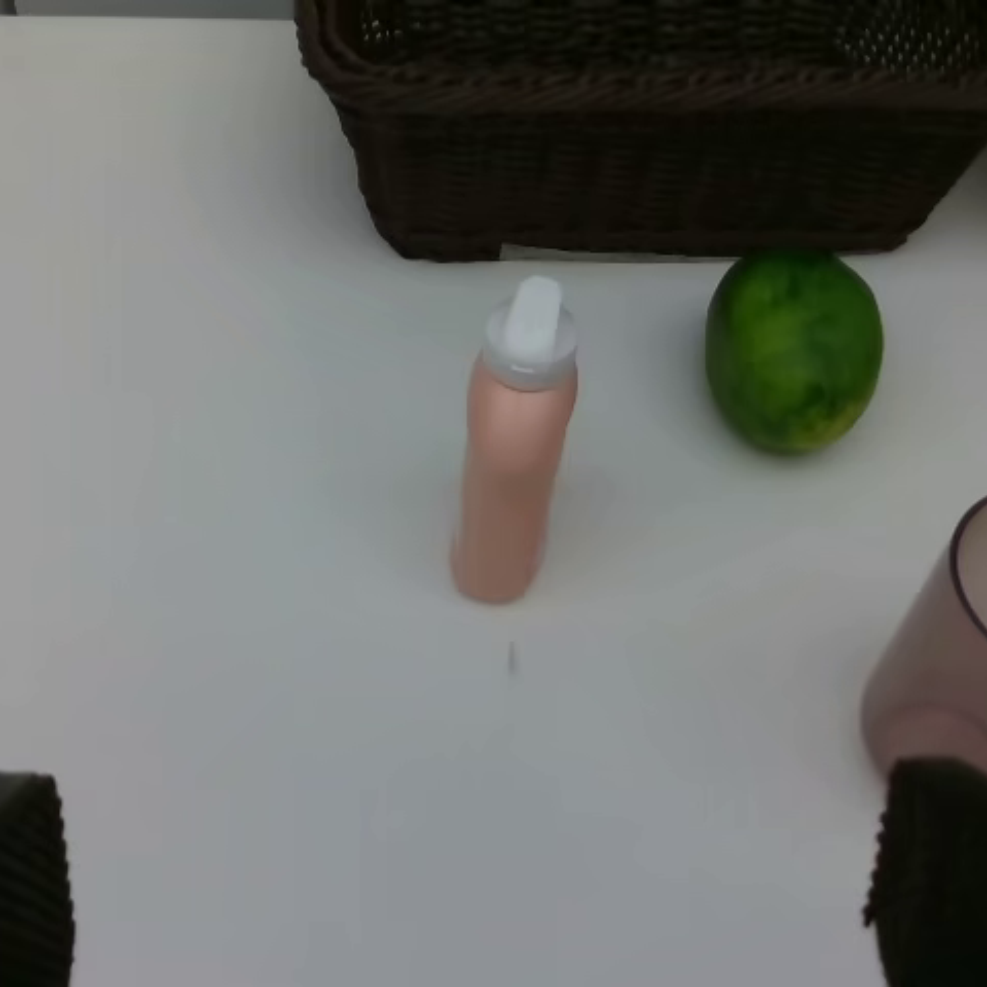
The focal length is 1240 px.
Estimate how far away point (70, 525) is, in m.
0.442
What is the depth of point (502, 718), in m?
0.409
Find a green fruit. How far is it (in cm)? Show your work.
Location: (794, 350)
Edges: (794, 251), (794, 455)
Size in pixels = 455 − 251 = 204 px
True size ≈ 7.5 cm
Depth = focal length × true size / size in pixels = 1240 × 7.5 / 204 = 45.6 cm
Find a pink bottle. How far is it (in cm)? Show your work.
Location: (510, 465)
Edges: (467, 430), (561, 450)
Size in pixels = √((561 − 467)² + (450 − 430)²) = 96 px
True size ≈ 2.9 cm
Depth = focal length × true size / size in pixels = 1240 × 2.9 / 96 = 37.5 cm
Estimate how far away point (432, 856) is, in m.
0.380
